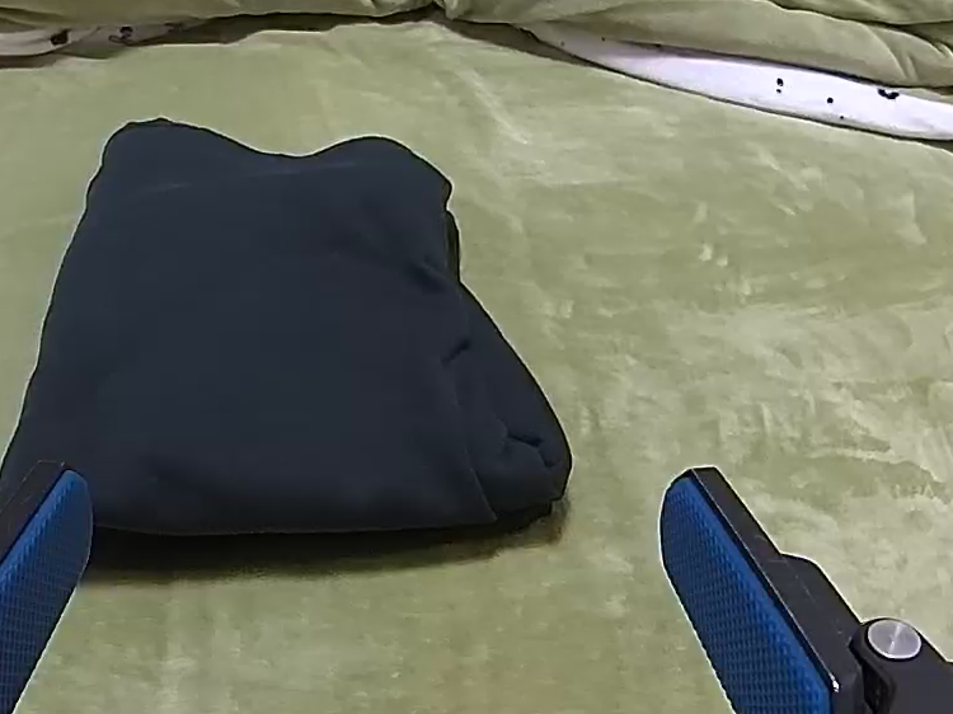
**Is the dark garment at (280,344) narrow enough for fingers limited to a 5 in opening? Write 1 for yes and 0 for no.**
0

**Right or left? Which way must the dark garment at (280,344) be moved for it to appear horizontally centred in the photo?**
right

